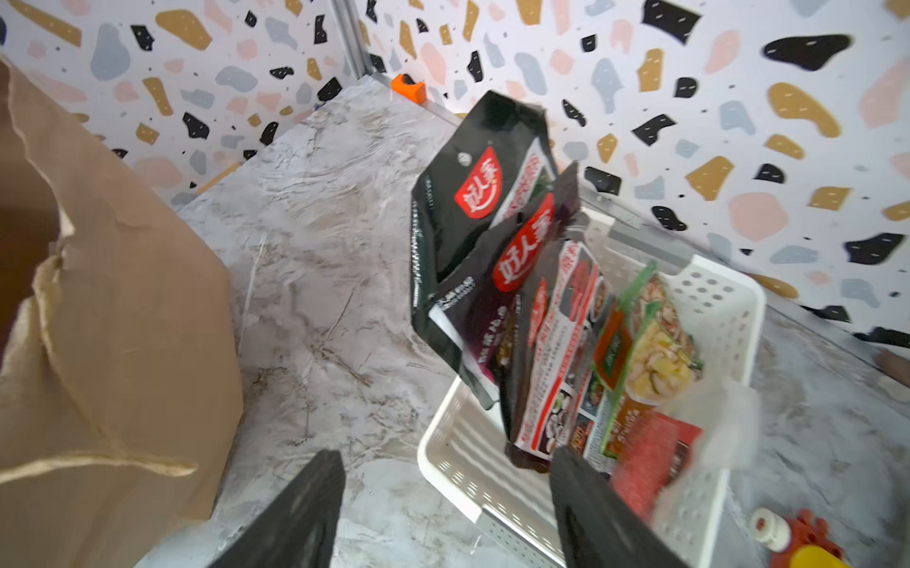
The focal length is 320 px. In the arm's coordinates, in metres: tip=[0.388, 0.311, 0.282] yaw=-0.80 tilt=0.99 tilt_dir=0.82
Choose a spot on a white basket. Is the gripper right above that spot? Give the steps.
White basket: pixel (500, 493)
Spot straight below the gripper: (469, 476)
Gap right in the image ≈ 0.031 m
Gap up in the image ≈ -0.013 m
Image right, in the arm's axes = (cos(yaw), sin(yaw)) = (cos(-0.80), sin(-0.80)) = (0.697, -0.717)
Image up, in the arm's axes = (-sin(yaw), cos(yaw)) = (0.717, 0.697)
Move = gap right * image right + gap up * image up = 0.031 * (0.697, -0.717) + (-0.013) * (0.717, 0.697) = (0.012, -0.031) m
Goal = tip + move = (0.388, 0.311) + (0.012, -0.031) = (0.400, 0.280) m
Length of the move = sqrt(0.012^2 + (-0.031)^2) = 0.033 m
Lined up (within 0.02 m)? 0.033 >= 0.02, so no
